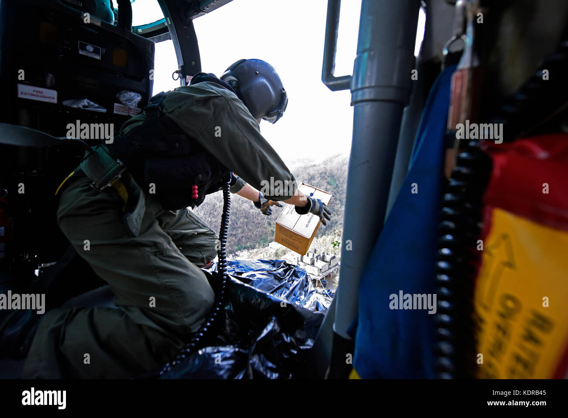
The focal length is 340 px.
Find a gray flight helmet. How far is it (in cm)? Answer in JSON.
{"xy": [258, 88], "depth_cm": 140.4}
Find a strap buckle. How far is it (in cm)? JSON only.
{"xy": [109, 177], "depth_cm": 110.3}
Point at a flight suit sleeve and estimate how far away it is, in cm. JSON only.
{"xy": [239, 145], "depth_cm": 118.7}
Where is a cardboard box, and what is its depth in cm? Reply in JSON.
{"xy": [299, 223], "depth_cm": 175.4}
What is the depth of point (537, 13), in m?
0.480
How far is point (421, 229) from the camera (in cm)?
55.0
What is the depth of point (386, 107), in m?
0.621
